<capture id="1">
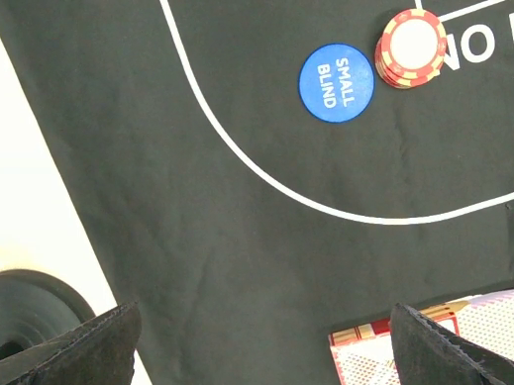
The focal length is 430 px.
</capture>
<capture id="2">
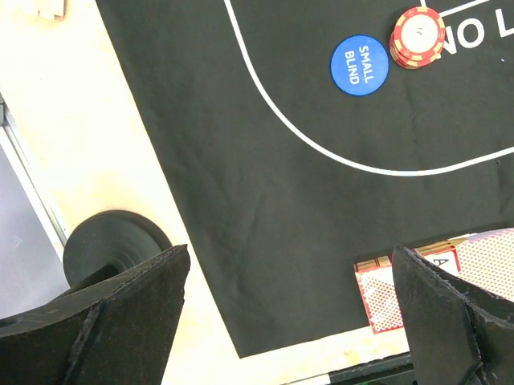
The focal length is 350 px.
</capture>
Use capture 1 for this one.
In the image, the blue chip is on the right.
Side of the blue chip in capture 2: right.
